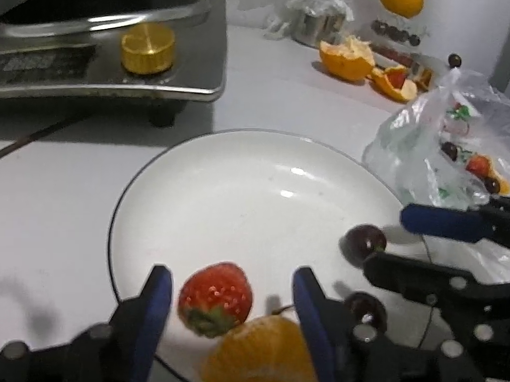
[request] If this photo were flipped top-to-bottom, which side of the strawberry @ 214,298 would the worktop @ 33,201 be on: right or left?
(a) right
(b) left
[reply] b
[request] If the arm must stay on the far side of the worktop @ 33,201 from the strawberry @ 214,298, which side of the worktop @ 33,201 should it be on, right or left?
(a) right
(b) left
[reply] b
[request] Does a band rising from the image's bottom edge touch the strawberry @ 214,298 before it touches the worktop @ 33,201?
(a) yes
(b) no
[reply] a
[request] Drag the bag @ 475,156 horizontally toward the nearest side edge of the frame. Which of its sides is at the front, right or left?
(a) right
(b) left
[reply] a
